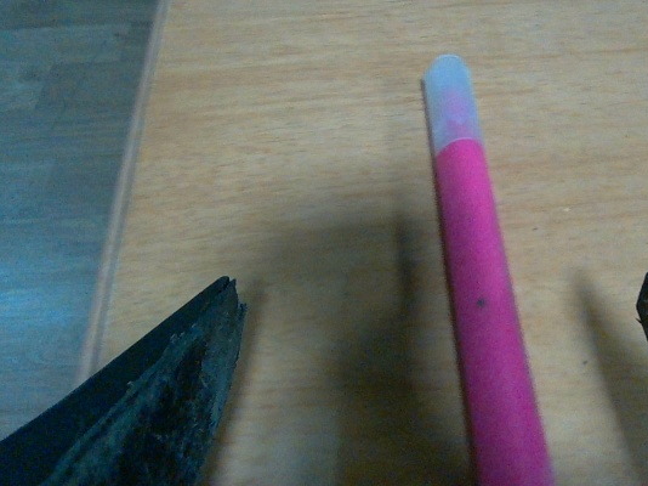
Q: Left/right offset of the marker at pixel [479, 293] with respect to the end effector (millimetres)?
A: 12 mm to the right
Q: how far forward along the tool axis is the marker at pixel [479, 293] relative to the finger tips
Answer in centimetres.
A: 1.3 cm
